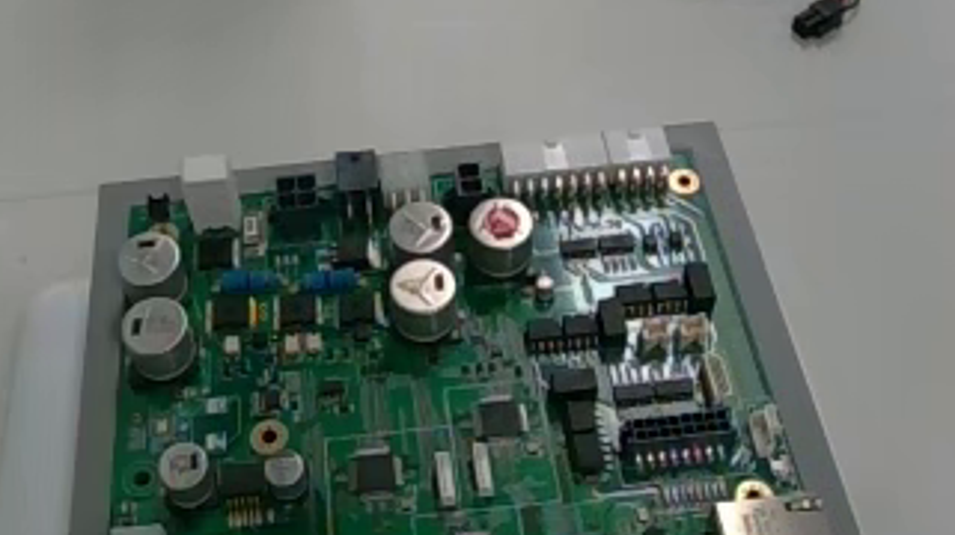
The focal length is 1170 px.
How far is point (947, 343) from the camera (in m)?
0.47
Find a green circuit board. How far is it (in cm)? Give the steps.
Pixel: (602, 432)
Edges: (113, 439), (761, 371)
Size in the image = √((761 - 113)² + (439 - 371)²) = 652 px
True size ≈ 17.0 cm
Distance from the camera = focal length × true size / size in the image = 1170 × 17.0 / 652 = 30.5 cm
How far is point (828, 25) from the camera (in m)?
0.59
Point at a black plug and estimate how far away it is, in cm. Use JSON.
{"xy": [825, 16], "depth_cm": 59.3}
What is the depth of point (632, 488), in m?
0.29
